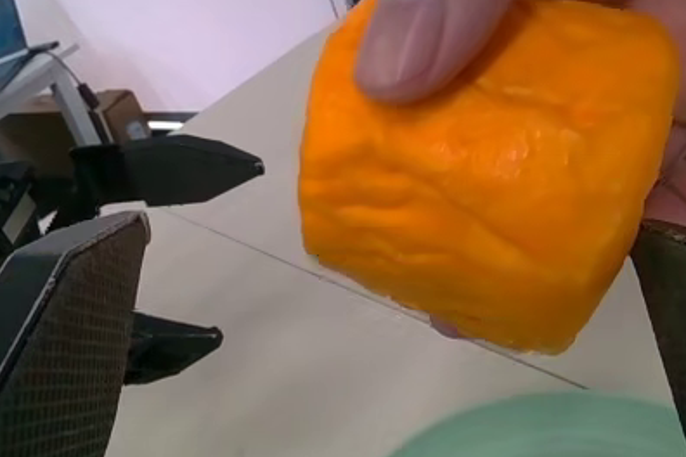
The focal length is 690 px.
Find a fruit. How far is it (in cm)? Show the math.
Pixel: (489, 191)
Edge pixels: (305, 112), (644, 199)
Apparent span = sqrt((644 - 305)**2 + (199 - 112)**2) = 350 px
Real span ~ 5.1 cm
Distance from the camera = focal length * real span / apparent span = 690 * 5.1 / 350 = 10.1 cm
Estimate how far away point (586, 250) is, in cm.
9.5
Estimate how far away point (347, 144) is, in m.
0.105
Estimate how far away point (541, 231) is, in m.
0.096
